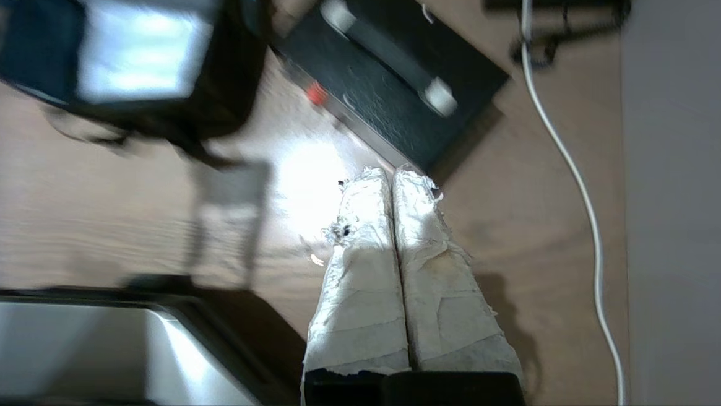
1. What's the distance from my viewpoint to the case @ (389,80)? Measure in centimetres.
51.0 cm
2. I want to know how far the surface at (503,197) is from the camera. Measure in centimetres.
63.1 cm
3. Give me the depth of the surface at (572,278). Measure in centimetres.
61.6 cm
4. what is distance between the case @ (389,80) and the surface at (184,28)
Measure in centimetres.
29.8 cm
5. the surface at (714,35) further than 30 cm from cam
Yes or no?
yes
6. Quick one: depth of the surface at (587,190)? Measure in centimetres.
62.2 cm
